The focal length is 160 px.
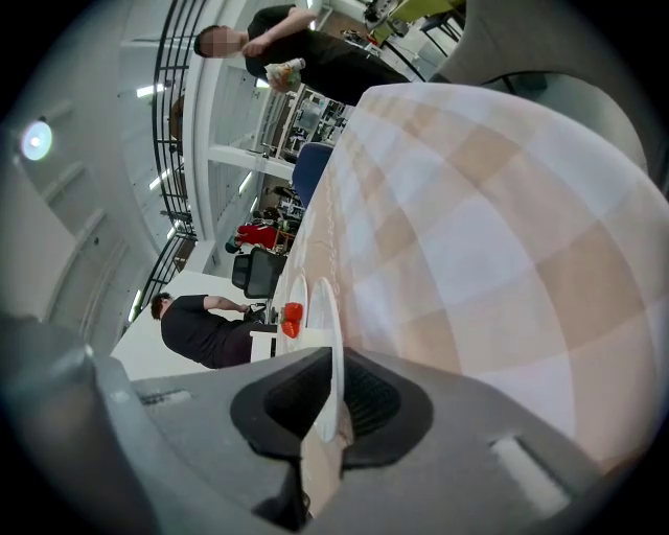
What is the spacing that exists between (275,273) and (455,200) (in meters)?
1.529

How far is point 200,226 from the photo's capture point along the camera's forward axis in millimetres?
2847

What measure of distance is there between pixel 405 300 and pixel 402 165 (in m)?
0.099

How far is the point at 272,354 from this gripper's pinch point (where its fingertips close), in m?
0.768

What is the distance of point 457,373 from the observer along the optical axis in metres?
0.050

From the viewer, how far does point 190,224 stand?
9.812 feet

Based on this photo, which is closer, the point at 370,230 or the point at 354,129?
the point at 370,230

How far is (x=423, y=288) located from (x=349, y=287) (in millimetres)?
78

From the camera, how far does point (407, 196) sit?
0.097m

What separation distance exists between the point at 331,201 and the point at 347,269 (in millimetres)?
138

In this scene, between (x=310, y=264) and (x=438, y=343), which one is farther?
(x=310, y=264)

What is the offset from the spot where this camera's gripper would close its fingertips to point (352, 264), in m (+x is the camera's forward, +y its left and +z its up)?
(0.042, -0.023, 0.056)

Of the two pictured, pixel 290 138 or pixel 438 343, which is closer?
pixel 438 343

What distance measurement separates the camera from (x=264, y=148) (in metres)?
2.275

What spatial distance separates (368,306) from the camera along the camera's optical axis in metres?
0.116

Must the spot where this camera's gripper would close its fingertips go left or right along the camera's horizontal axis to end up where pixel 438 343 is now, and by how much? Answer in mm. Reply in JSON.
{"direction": "right", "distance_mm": 55}

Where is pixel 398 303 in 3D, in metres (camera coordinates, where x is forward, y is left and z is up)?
(0.090, -0.037, -0.022)

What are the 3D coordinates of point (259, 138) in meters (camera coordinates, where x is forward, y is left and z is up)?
(2.091, 1.299, 2.199)

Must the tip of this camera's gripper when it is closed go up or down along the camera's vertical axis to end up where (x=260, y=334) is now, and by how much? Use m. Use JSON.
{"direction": "down", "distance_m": 0.297}

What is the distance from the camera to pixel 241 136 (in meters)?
2.531

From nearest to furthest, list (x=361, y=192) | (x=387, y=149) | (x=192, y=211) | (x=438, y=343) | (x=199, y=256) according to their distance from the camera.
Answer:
(x=438, y=343), (x=387, y=149), (x=361, y=192), (x=192, y=211), (x=199, y=256)

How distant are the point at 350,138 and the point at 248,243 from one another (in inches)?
80.65

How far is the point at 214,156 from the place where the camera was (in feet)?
6.214

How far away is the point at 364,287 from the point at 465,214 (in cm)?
8.6

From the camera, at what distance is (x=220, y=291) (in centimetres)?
170.0

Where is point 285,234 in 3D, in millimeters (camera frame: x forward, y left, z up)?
(1888, 625, 412)

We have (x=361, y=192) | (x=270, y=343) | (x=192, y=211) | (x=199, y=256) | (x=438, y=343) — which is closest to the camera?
(x=438, y=343)
